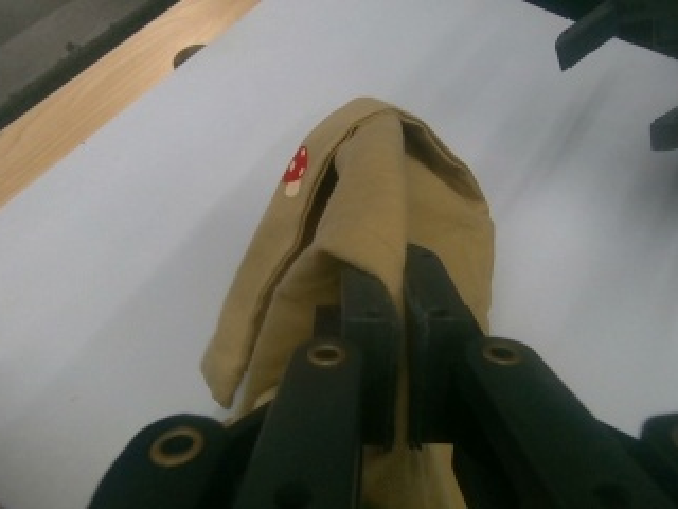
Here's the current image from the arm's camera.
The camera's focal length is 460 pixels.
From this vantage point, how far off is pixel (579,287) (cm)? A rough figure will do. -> 33 centimeters.
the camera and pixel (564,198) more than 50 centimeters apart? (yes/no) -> No.
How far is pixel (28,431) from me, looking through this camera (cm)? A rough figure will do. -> 29 centimeters.
